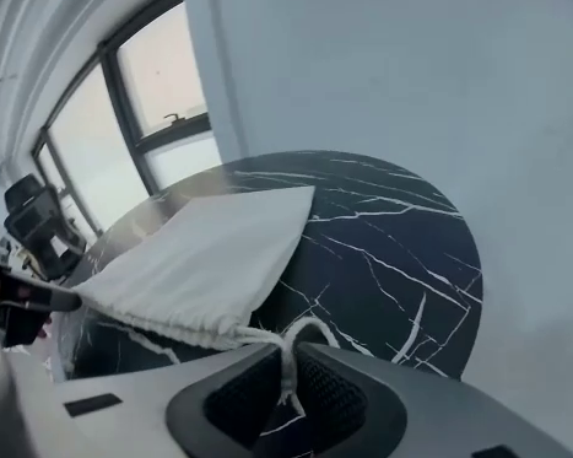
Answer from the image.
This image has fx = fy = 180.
- Determine the distance from the spot at (x=231, y=114) to the spot at (x=378, y=298).
a: 129.2 cm
b: 53.1 cm
c: 82.9 cm
- c
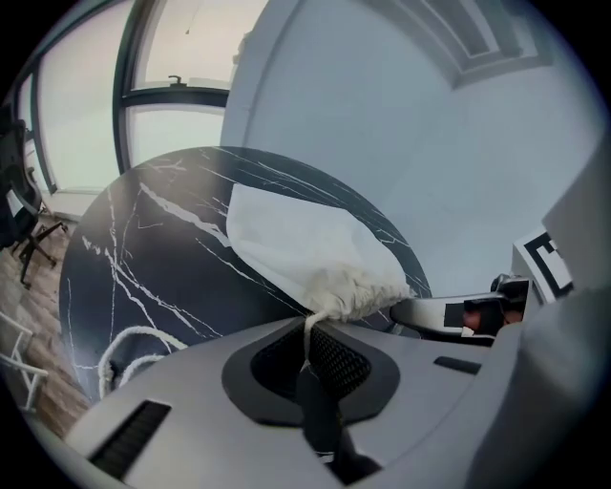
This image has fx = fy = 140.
- Determine the distance from the spot at (x=309, y=128) to the spot at (x=416, y=153).
a: 66.0 cm
b: 143.9 cm
- a
